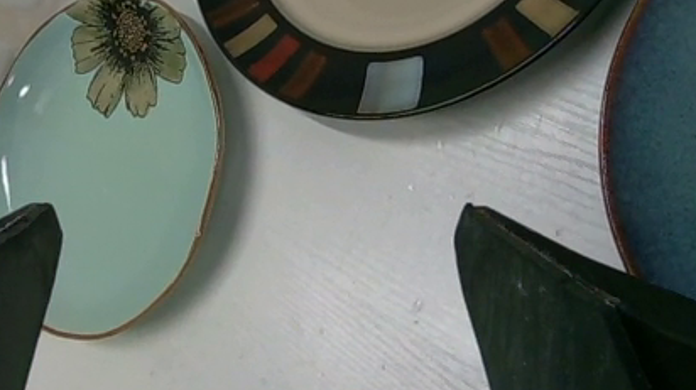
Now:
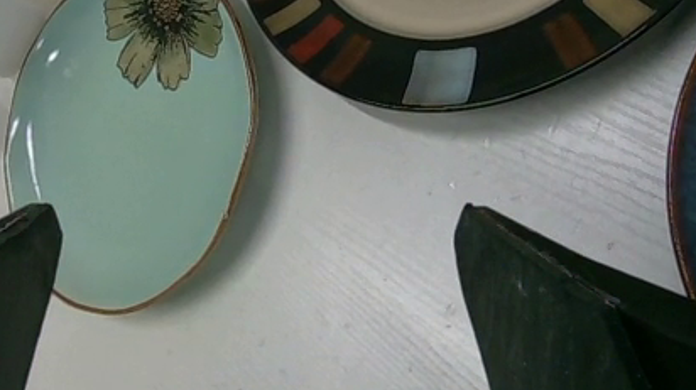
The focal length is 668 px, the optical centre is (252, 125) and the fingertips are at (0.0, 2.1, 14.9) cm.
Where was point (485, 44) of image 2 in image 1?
[430, 53]
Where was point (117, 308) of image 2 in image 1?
[97, 332]
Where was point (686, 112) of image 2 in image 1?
[612, 101]
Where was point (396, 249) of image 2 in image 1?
[362, 253]
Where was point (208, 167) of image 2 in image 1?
[179, 188]
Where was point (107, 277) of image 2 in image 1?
[85, 302]
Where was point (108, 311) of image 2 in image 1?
[89, 336]
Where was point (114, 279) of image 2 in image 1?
[92, 304]
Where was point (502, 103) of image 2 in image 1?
[449, 106]
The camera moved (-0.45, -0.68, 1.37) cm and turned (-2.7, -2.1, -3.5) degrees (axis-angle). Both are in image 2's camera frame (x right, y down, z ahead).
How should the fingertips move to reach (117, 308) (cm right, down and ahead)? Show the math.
Same point in image 1: (97, 332)
Lens distortion: small
Without the rotation = (97, 332) rotated by (2.7, 2.1, 3.5) degrees = (113, 288)
Parallax in y = 288 − 308 = -20 px
Pixels from centre = 288 − 125 = 163 px
Depth = (focal length × move down − pixels from centre × move ahead) ÷ parallax = (668 × (-0.68) − 163 × 1.37) ÷ (-20) = (-454.24 − 223.31) ÷ (-20) = -677.55 ÷ (-20) = 33.9 cm
Right of the camera = (x − centre x) × depth ÷ focal length = (117 − 252) × 33.9 ÷ 668 = -6.9 cm
Down from the camera = (y − centre y) × depth ÷ focal length = (308 − 125) × 33.9 ÷ 668 = 9.3 cm
Offset = (right, down, depth) − fingertips = (-6.9, 9.3, 33.9) − (0.0, 2.1, 14.9) = (-6.9, 7.2, 19.0) cm
Between the fingers? no
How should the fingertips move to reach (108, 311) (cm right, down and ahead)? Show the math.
Same point in image 1: (89, 336)
Lens distortion: small
Without the rotation = (89, 336) rotated by (2.7, 2.1, 3.5) degrees = (105, 291)
Parallax in y = 291 − 311 = -20 px
Pixels from centre = 291 − 125 = 166 px
Depth = (focal length × move down − pixels from centre × move ahead) ÷ parallax = (668 × (-0.68) − 166 × 1.37) ÷ (-20) = (-454.24 − 227.42) ÷ (-20) = -681.66 ÷ (-20) = 34.1 cm
Right of the camera = (x − centre x) × depth ÷ focal length = (108 − 252) × 34.1 ÷ 668 = -7.4 cm
Down from the camera = (y − centre y) × depth ÷ focal length = (311 − 125) × 34.1 ÷ 668 = 9.5 cm
Offset = (right, down, depth) − fingertips = (-7.4, 9.5, 34.1) − (0.0, 2.1, 14.9) = (-7.4, 7.4, 19.2) cm
Between the fingers? no
